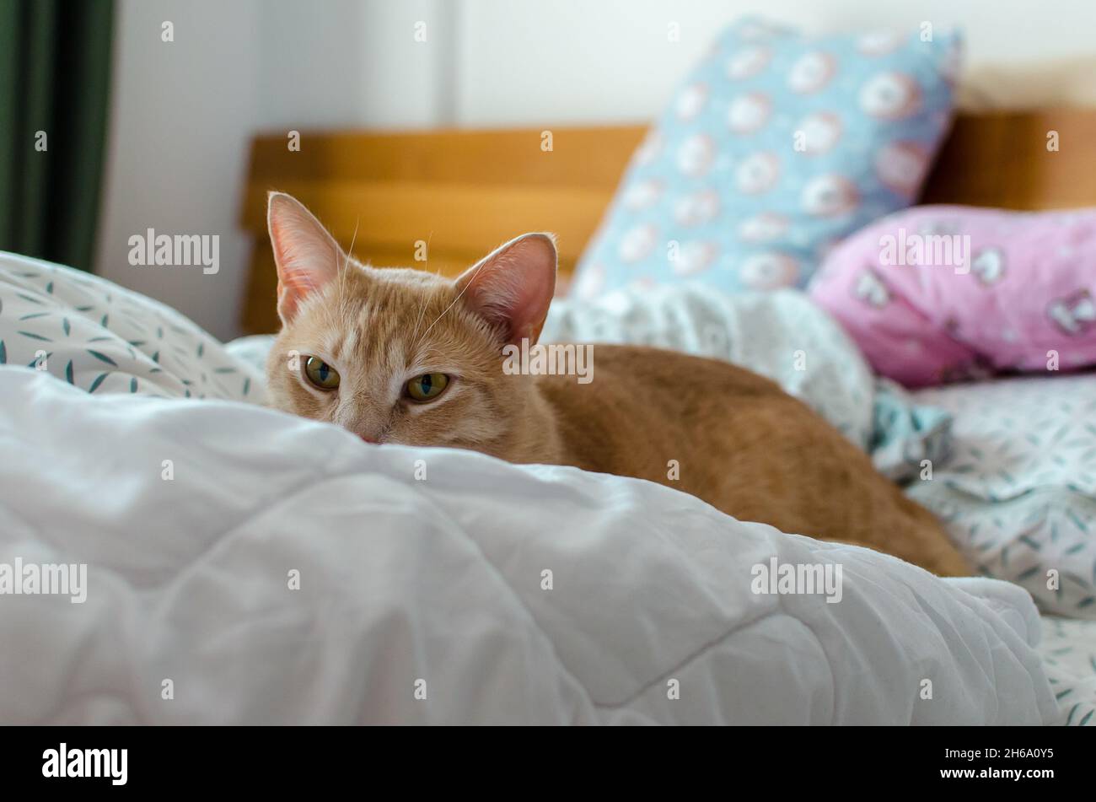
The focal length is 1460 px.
How far off is the ginger cat at <596, 423> from whoever took this picture, in centimetres? A rough figure will do. Answer: Roughly 73 cm
